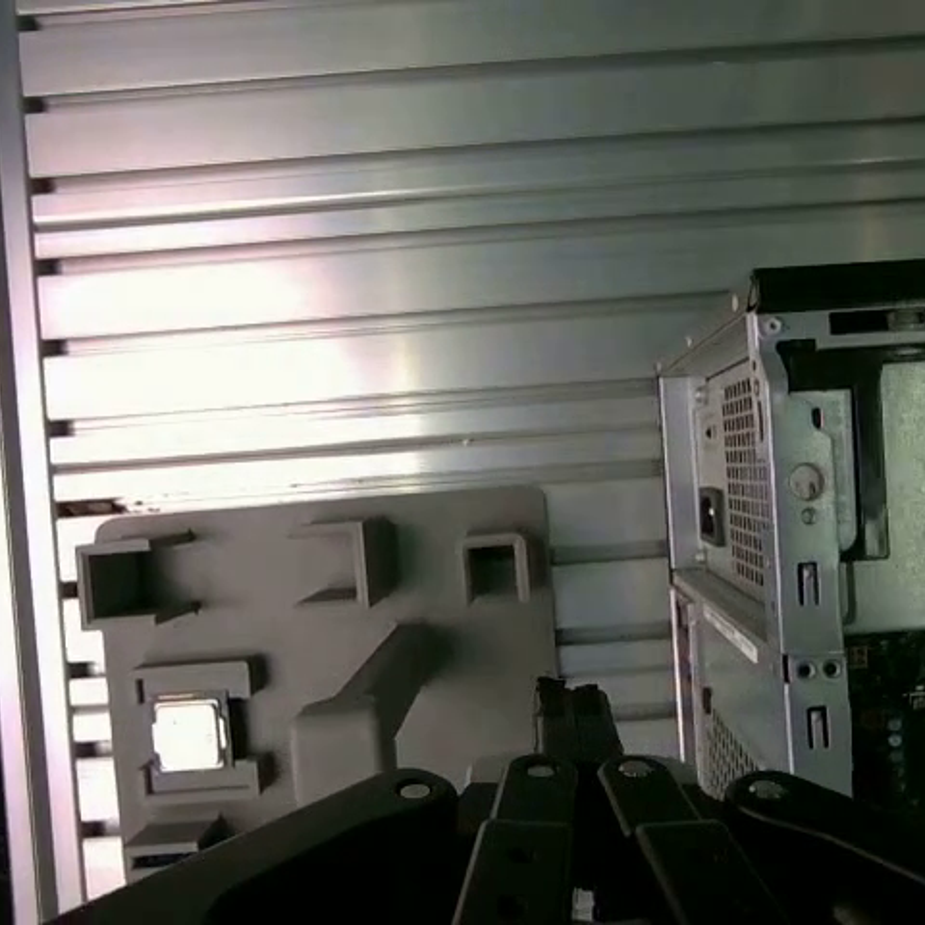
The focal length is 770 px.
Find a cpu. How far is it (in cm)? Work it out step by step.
Location: (187, 737)
Endpoints: (187, 694), (192, 771)
Size in pixels = √((192 − 187)² + (771 − 694)²) = 77 px
True size ≈ 3.6 cm
Distance = focal length × true size / size in pixels = 770 × 3.6 / 77 = 36.0 cm
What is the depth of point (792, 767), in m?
0.20
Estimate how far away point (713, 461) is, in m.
0.33
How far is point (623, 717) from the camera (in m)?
0.37
